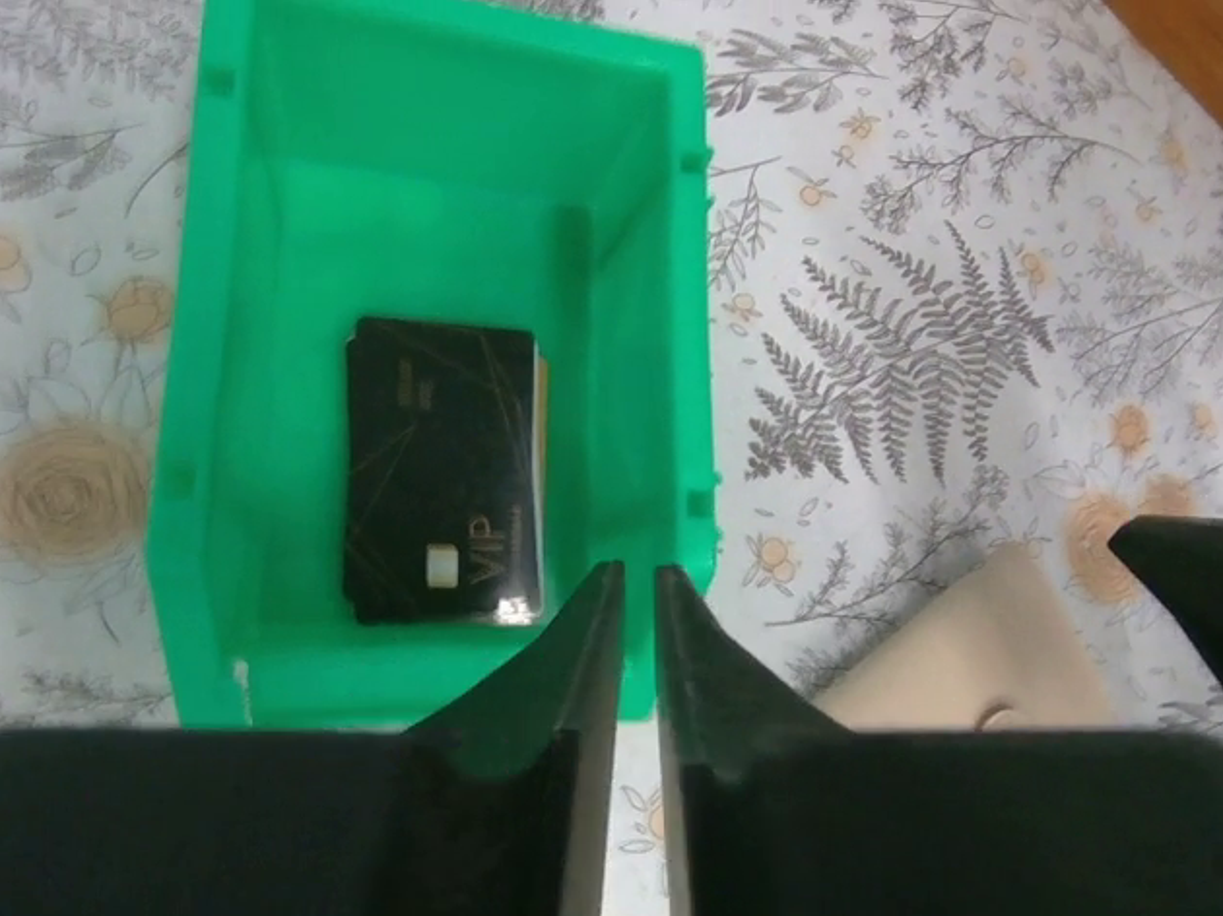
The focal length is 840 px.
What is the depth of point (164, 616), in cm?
17.3
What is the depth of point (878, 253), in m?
0.329
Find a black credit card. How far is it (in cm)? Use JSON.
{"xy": [445, 391], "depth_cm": 25.4}
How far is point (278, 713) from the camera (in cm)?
20.3
